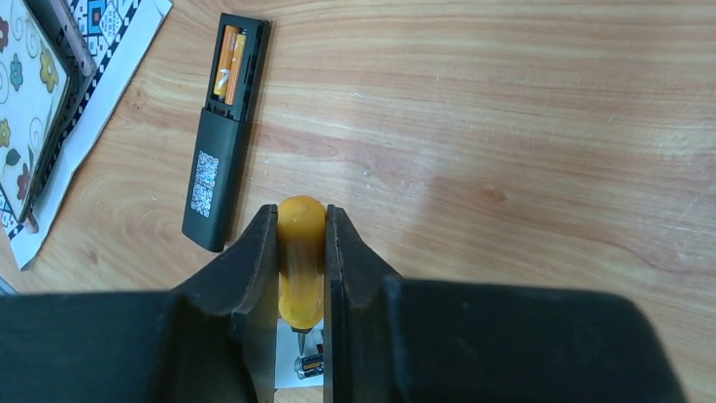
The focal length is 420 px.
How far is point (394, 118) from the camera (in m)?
0.205
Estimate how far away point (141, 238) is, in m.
0.352
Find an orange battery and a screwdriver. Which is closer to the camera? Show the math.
Orange battery: at (230, 31), depth ~ 25.4 cm
Screwdriver: at (302, 214), depth ~ 12.6 cm
Comparison: 12.6 < 25.4
Closer: screwdriver
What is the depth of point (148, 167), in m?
0.337
